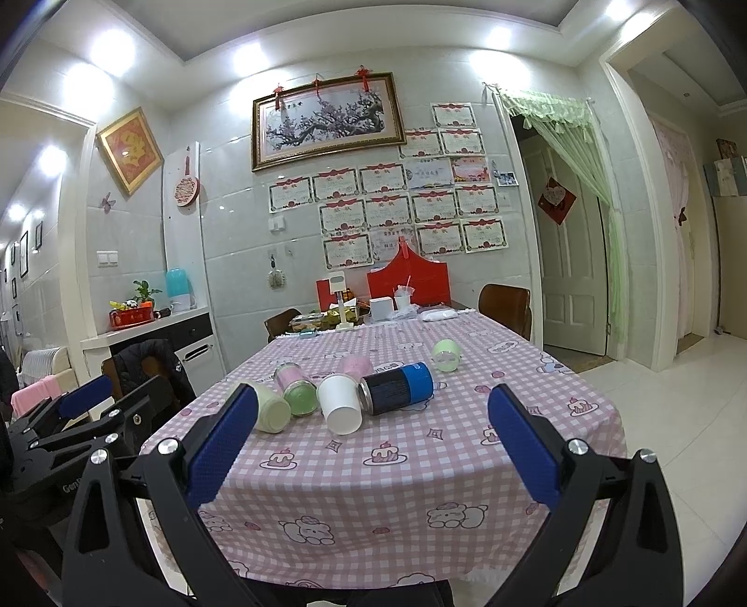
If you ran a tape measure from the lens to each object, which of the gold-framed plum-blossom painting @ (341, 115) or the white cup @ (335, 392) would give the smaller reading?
the white cup

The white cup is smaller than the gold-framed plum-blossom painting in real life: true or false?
true

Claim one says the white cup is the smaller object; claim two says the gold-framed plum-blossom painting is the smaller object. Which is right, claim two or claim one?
claim one

